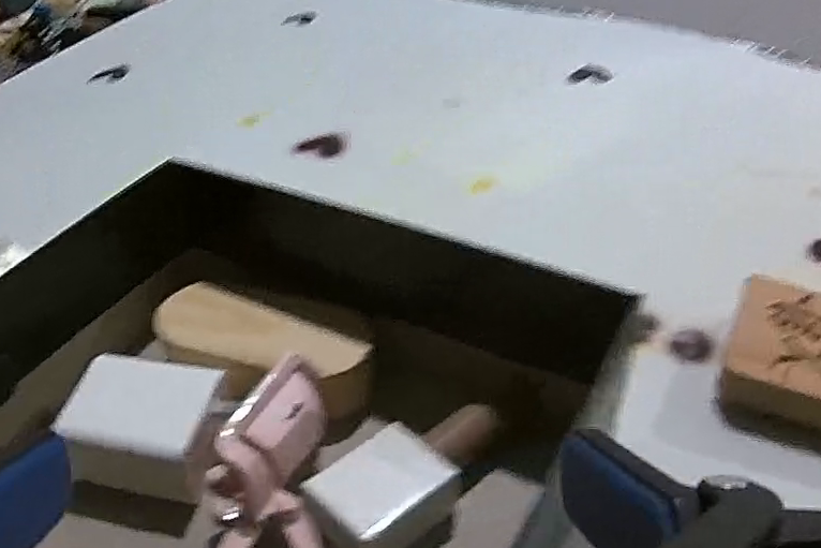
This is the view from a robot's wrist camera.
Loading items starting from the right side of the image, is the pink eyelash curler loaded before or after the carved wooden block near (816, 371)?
after
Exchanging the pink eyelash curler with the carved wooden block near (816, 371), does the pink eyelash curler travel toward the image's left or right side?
right
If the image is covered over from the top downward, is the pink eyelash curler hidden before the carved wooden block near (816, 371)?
no
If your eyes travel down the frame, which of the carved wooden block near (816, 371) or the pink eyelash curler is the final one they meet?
the pink eyelash curler
